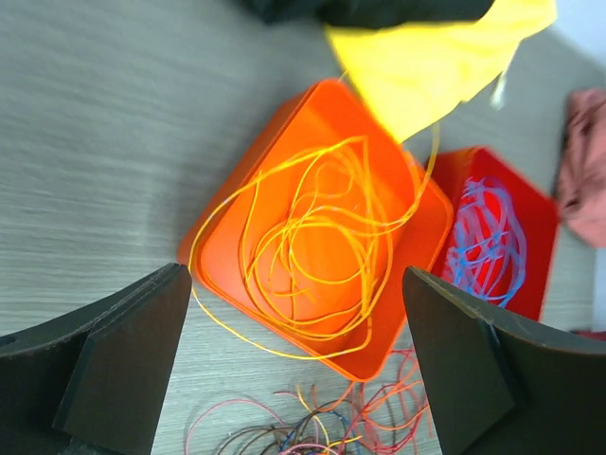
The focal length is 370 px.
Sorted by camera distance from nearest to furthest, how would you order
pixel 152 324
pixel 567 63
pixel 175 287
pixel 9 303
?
1. pixel 152 324
2. pixel 175 287
3. pixel 9 303
4. pixel 567 63

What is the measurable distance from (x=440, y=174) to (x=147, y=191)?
0.292m

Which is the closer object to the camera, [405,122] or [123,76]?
[123,76]

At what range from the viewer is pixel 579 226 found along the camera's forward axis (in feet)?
1.831

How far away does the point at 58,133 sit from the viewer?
24.2 cm

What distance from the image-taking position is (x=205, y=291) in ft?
0.956

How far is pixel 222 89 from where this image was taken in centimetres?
29.8

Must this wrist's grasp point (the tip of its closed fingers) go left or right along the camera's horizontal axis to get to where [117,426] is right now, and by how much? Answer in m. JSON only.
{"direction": "left", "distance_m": 0.043}

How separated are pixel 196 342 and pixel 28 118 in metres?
0.191

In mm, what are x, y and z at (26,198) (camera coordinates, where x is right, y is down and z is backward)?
(-176, -20, -234)

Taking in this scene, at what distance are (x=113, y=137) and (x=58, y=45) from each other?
0.066 meters

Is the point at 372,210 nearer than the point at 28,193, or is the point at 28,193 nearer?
the point at 28,193

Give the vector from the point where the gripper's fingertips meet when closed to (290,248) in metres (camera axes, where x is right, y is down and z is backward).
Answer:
(-0.009, -0.001, -0.175)

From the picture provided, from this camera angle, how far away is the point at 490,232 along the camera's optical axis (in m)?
0.448

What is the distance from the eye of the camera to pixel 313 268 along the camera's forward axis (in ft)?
1.111

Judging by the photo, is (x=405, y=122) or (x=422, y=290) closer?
(x=422, y=290)

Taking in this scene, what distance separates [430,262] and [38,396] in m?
0.316

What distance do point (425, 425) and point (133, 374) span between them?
1.344 ft

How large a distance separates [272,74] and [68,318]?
281 millimetres

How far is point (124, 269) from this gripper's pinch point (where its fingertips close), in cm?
16.8

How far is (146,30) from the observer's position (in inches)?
10.60

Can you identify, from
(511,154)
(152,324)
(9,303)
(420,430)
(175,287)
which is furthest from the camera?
(511,154)

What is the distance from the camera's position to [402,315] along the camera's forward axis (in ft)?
1.047

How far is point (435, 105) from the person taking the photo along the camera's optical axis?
400mm

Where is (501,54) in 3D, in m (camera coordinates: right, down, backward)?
(0.221, -0.196, -0.412)

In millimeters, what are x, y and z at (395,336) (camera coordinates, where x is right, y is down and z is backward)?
(77, 90, -311)

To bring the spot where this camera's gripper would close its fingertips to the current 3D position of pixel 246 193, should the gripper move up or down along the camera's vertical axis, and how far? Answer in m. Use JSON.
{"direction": "up", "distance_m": 0.047}
